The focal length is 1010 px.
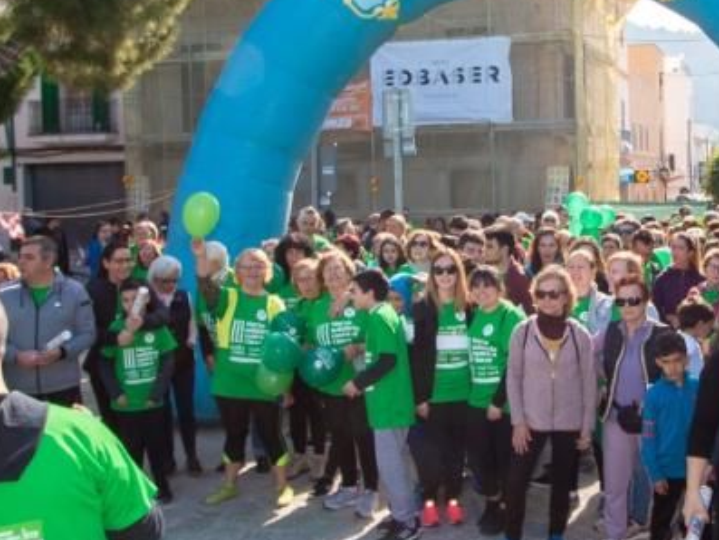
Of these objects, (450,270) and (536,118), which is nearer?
(450,270)

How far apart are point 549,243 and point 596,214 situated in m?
6.79

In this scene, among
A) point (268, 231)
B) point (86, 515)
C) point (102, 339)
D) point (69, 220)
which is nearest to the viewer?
point (86, 515)

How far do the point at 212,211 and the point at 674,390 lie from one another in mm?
4688

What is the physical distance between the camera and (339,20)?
8.24 meters

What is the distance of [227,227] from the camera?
8413 millimetres

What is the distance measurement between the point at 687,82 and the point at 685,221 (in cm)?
6070

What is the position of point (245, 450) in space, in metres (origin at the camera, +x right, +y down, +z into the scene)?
(-0.72, 1.18, 7.00)

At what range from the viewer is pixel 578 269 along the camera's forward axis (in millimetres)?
5943

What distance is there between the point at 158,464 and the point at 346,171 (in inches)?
687

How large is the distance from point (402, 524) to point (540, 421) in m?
1.12

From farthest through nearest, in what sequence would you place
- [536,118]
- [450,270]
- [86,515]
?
[536,118]
[450,270]
[86,515]

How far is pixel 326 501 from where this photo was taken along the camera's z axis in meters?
6.43

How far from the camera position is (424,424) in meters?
5.90

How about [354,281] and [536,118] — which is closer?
[354,281]

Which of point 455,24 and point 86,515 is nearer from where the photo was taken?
point 86,515

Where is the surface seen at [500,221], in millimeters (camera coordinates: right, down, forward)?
(1198, -407, 8393)

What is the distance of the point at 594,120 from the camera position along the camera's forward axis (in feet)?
74.6

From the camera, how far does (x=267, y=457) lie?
7.01 metres

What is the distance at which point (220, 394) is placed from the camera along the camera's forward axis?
6.64 metres

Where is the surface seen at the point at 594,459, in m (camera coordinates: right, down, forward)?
(1.57, 1.25, 6.62)

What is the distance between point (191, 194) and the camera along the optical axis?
8.53m

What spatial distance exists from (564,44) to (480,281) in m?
17.1
